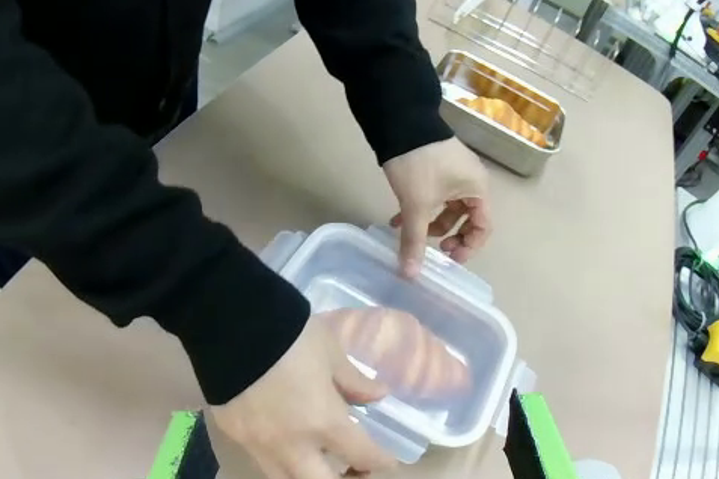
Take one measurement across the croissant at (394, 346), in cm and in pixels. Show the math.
True size ≈ 11.1 cm
Edge pixels: (354, 309), (452, 400)
Apparent size = √((452 − 354)² + (400 − 309)²) = 134 px
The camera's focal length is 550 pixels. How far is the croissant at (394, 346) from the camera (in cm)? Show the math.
Distance = focal length × true size ÷ apparent size = 550 × 11.1 ÷ 134 = 45.6 cm
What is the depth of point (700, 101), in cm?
189.8
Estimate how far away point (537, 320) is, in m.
0.53
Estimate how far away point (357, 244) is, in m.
0.46
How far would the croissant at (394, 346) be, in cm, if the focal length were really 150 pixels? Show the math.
Distance = focal length × true size ÷ apparent size = 150 × 11.1 ÷ 134 = 12.4 cm
